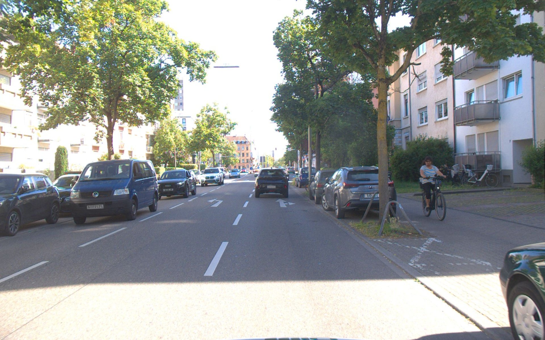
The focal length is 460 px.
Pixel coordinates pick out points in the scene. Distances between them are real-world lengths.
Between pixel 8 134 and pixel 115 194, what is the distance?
22.2 meters

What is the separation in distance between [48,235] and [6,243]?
1036 mm

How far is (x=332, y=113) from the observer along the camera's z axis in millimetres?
25463

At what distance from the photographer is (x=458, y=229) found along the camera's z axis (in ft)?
35.3

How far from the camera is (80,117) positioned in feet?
71.7

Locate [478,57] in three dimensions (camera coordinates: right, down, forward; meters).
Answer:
(4.28, -2.22, 9.73)

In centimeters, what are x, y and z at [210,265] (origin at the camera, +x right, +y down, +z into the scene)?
(-106, 150, 730)

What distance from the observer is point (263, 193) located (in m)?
23.7

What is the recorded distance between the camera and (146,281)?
6.38m

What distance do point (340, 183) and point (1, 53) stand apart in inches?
383

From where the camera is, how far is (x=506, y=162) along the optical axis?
25.2 m

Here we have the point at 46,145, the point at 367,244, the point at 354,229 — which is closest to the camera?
the point at 367,244

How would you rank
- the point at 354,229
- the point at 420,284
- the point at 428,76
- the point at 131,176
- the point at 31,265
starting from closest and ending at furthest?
the point at 420,284 → the point at 31,265 → the point at 354,229 → the point at 131,176 → the point at 428,76

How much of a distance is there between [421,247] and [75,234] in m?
8.62

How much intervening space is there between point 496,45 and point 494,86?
18.6 metres

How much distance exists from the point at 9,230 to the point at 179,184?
13.6m

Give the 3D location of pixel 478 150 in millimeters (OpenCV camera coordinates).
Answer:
(11273, -892, 25680)

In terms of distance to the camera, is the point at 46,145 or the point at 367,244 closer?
the point at 367,244

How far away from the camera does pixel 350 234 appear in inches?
428

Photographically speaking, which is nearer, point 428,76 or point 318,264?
point 318,264

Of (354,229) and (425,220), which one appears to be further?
(425,220)

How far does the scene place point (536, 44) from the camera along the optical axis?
11.4 m

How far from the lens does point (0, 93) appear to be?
3106cm
